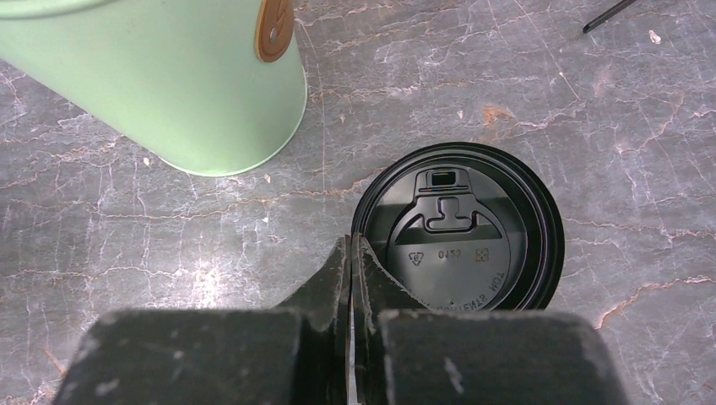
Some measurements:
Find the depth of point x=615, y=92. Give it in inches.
around 9.1in
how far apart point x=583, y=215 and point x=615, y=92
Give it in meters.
around 0.086m
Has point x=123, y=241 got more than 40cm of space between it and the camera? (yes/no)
no
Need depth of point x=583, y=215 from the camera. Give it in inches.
around 8.4in
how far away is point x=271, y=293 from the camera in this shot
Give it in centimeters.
around 20.2cm
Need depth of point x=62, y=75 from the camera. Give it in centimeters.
around 10.7cm
